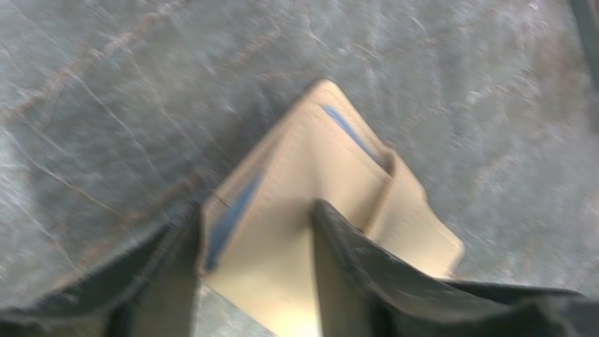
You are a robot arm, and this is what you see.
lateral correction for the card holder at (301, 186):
Right by 1.5 centimeters.
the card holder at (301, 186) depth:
14.5 centimeters.
